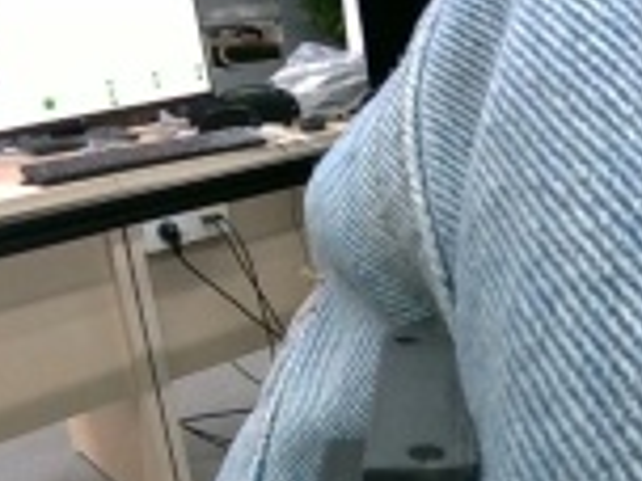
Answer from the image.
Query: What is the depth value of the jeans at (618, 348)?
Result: Maybe 7.0 cm.
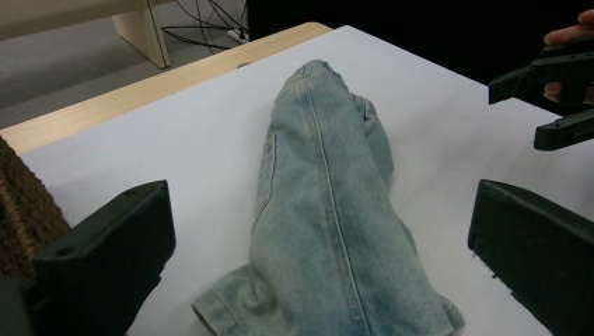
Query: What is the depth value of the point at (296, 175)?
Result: Maybe 27.6 cm.
